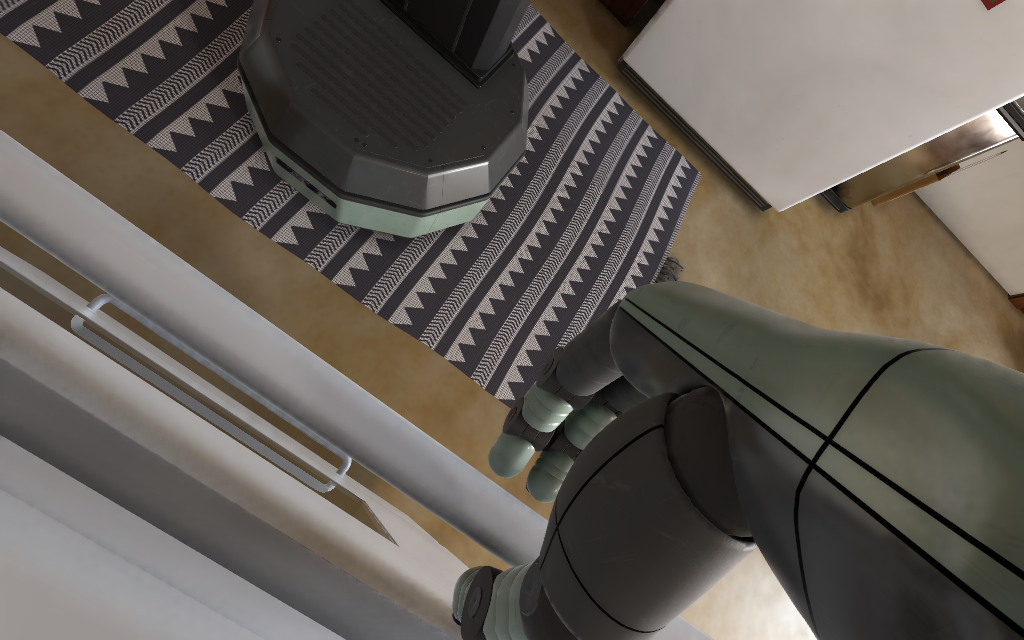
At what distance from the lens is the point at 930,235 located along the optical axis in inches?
79.48

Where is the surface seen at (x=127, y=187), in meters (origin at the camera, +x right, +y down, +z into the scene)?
(-0.740, -0.255, 0.888)

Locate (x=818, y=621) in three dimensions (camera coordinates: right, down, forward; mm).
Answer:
(42, 42, 64)

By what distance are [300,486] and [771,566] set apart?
0.257 metres

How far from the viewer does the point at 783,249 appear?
1.609 metres

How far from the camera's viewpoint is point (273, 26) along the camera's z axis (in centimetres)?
79.7

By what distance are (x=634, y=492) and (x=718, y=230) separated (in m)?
1.590

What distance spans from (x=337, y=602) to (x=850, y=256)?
2124mm

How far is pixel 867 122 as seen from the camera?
1.170 meters

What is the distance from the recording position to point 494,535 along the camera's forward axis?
6.78 inches

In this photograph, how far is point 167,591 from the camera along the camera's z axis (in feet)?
0.287

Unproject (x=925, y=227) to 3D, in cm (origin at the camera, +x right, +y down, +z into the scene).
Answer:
(180.8, -40.5, 201.7)

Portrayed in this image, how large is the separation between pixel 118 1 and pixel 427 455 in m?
1.310

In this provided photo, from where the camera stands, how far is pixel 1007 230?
76.85 inches

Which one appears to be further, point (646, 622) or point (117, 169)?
point (117, 169)

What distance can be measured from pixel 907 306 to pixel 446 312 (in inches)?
73.88

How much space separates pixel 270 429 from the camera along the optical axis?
64.7 centimetres

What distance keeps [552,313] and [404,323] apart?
1.240ft

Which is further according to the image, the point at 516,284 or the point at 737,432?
the point at 516,284

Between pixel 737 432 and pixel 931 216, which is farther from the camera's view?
pixel 931 216

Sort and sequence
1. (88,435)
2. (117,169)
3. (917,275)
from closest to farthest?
(88,435) < (117,169) < (917,275)

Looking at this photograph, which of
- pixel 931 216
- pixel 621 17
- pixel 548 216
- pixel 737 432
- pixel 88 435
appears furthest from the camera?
pixel 931 216

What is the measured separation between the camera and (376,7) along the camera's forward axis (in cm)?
88.5
